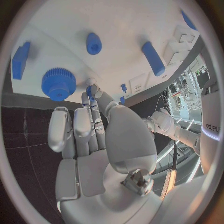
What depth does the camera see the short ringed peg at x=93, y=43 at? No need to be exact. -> ~4 centimetres
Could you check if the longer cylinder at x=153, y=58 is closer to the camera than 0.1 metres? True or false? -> true
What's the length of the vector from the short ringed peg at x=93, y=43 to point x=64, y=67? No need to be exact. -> ~6 centimetres
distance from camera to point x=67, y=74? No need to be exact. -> ~8 centimetres
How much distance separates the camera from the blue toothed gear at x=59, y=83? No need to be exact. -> ~7 centimetres
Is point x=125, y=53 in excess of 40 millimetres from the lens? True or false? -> true
